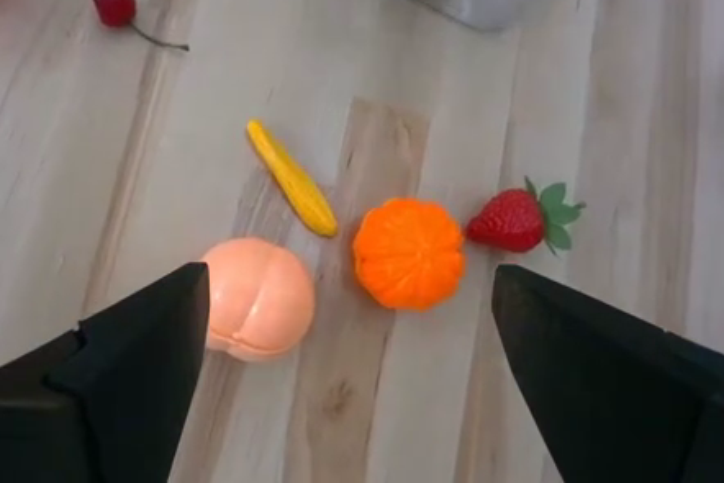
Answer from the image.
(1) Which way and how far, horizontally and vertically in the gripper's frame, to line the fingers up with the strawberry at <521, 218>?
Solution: right 9.3 cm / down 4.3 cm
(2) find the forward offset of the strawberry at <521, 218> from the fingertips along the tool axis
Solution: roughly 13.9 cm
